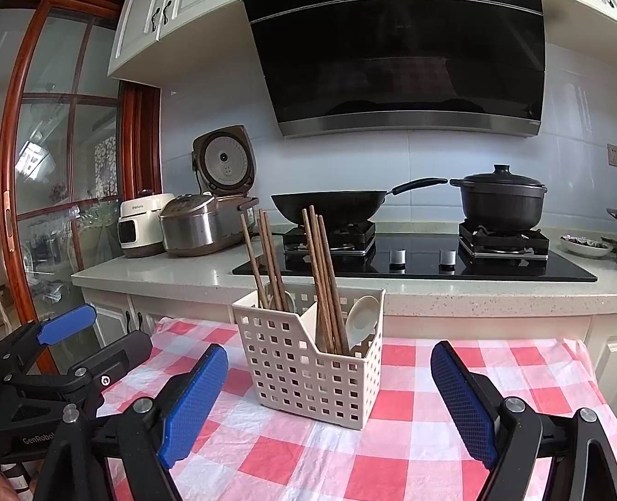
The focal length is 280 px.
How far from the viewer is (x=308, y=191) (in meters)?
1.08

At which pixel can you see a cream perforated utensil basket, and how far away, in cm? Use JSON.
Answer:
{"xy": [310, 368], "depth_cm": 27.6}

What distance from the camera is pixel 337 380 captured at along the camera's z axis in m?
0.27

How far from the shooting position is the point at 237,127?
3.115 feet

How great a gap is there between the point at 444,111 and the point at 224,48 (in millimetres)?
917

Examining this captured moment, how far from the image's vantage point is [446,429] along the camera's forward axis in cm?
25.0

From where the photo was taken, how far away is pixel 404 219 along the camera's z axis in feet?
3.24

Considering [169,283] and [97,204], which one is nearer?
[169,283]

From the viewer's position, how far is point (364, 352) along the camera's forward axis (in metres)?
0.31

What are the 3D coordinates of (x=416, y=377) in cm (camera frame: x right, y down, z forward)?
(15.2, 18.0, 35.6)

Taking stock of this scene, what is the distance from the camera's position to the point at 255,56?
1.01m

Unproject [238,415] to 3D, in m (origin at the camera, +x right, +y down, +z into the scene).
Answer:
(-0.094, 0.209, 0.315)

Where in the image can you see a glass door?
(52,174)

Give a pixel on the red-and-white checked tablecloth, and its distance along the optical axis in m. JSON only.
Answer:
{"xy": [374, 474], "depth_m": 0.210}

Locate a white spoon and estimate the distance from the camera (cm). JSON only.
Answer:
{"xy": [363, 317], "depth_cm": 31.7}

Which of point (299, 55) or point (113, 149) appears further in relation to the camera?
point (113, 149)

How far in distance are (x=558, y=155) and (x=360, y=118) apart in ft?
2.55

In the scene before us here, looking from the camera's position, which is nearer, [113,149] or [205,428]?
[205,428]

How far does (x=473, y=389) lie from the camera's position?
7.6 cm

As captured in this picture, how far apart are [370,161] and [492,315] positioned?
0.74 m

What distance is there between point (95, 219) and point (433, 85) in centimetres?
167.1
